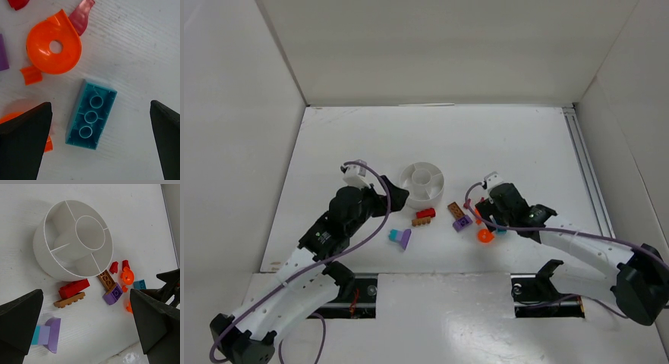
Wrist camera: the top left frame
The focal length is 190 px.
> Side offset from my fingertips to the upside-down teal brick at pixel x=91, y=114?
left 1.1 centimeters
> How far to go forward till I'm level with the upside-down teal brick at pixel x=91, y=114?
1.4 centimeters
